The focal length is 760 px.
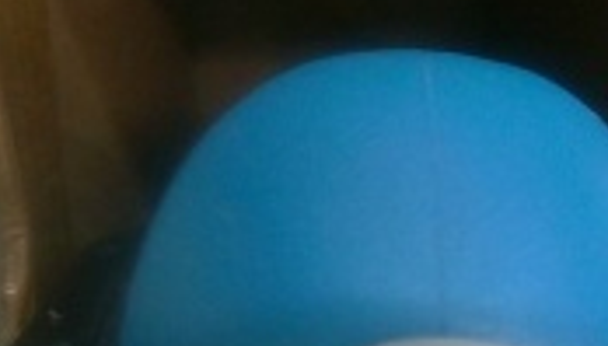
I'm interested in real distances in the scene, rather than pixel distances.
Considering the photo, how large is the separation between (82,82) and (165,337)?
5.7cm

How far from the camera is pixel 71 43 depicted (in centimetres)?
11.4

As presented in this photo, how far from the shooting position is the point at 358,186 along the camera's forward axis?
74 millimetres

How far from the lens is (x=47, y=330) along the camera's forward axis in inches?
2.88

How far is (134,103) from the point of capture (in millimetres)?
154

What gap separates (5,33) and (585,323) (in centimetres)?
7.1

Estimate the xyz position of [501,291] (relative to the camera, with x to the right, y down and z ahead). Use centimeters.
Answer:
(1.8, 1.1, 7.1)

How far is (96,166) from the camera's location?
0.370ft

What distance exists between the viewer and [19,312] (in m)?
0.072

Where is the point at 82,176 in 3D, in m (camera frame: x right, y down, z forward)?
(-0.029, 0.001, 0.098)

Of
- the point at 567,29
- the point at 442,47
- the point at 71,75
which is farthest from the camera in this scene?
the point at 442,47

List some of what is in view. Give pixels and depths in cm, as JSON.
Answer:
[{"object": "open blue cardboard box", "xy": [36, 75], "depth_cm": 9.8}]

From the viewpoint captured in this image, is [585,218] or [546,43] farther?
[546,43]

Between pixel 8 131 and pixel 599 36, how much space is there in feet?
0.363

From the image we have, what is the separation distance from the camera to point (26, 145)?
9.2 cm

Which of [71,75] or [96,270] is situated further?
[71,75]

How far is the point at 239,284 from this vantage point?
2.85 inches

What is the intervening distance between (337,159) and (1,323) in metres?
0.036
